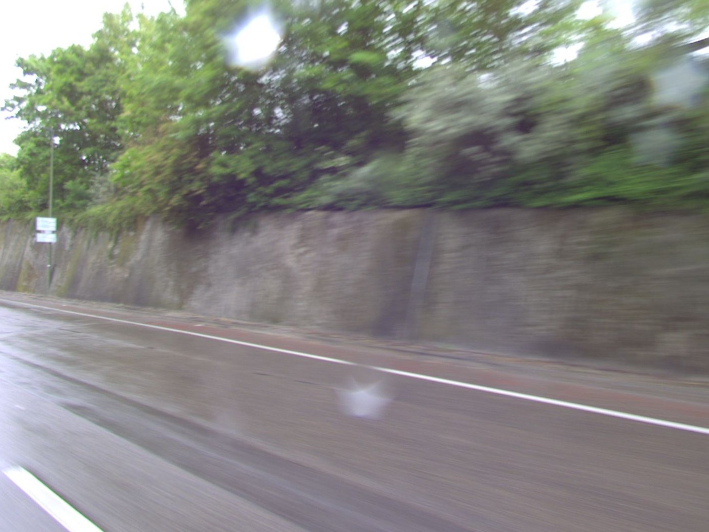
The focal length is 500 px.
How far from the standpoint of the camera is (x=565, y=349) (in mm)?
6800

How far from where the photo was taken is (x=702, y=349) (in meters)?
5.81

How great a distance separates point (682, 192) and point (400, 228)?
4.46 m

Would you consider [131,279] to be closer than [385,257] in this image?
No

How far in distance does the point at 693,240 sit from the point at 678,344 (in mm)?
1232

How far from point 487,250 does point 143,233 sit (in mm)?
13713

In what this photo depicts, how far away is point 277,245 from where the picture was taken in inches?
470

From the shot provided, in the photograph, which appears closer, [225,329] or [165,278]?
[225,329]

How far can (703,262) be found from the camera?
6003mm

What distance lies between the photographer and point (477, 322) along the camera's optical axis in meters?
7.82

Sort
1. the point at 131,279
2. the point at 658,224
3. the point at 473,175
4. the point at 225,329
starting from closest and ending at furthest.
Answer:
the point at 658,224, the point at 473,175, the point at 225,329, the point at 131,279

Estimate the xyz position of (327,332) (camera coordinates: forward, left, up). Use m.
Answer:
(10.03, 0.55, -1.29)

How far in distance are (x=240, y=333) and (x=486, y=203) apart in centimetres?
622

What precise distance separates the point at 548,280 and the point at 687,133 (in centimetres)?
255

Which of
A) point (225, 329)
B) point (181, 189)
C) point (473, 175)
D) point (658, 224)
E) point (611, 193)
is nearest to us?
point (658, 224)

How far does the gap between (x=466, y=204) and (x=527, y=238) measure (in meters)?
1.31

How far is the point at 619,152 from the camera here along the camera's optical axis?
7056mm

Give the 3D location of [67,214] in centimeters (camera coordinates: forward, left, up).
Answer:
(2631, 1519, 268)

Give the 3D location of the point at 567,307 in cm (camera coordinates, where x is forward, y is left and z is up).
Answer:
(690, -289, -55)

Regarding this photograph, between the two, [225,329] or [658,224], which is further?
[225,329]

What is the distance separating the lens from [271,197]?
13.2 meters

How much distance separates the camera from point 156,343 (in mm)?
16063

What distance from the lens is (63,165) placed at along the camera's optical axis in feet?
98.5
